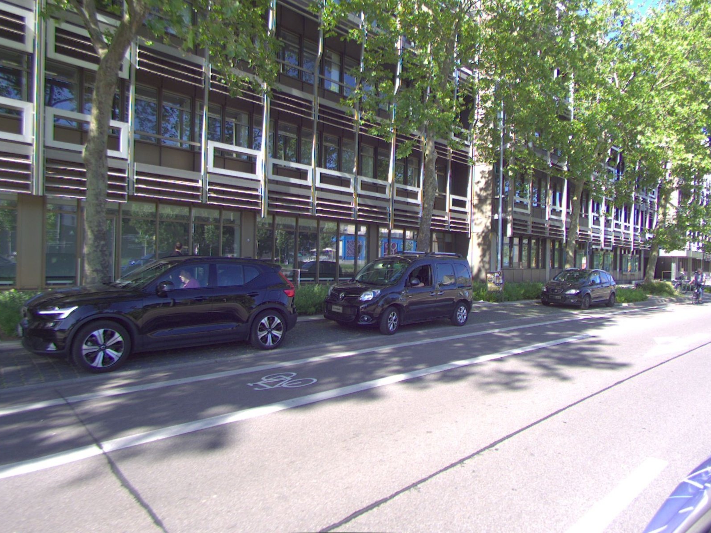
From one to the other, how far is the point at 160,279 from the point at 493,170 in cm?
2341

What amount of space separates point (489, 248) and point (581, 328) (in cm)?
1552

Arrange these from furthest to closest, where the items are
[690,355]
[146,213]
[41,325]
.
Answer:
1. [146,213]
2. [690,355]
3. [41,325]

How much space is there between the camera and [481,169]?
88.8ft

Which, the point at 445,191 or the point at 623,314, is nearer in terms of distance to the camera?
the point at 623,314

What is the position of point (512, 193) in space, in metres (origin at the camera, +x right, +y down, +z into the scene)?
(9.31, -4.20, 26.51)

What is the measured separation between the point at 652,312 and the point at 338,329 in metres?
12.8

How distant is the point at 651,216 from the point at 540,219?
112ft

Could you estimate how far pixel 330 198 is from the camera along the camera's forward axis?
833 inches

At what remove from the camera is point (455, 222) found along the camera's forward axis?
1047 inches

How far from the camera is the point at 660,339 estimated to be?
9.74 metres

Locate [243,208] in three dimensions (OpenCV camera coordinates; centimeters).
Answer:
(-463, -229, 1812)

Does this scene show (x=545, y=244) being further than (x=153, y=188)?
Yes

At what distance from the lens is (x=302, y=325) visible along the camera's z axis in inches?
411

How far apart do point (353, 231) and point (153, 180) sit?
1264cm

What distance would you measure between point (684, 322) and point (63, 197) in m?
19.8

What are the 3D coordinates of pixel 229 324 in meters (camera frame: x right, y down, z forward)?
(-2.11, 0.92, 7.31)

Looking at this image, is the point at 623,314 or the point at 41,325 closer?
the point at 41,325

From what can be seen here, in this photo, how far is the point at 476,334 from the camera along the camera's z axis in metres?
10.2

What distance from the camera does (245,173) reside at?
667 inches

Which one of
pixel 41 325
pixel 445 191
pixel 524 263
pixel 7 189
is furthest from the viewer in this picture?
pixel 524 263

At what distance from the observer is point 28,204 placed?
525 inches

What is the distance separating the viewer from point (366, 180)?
75.7 feet
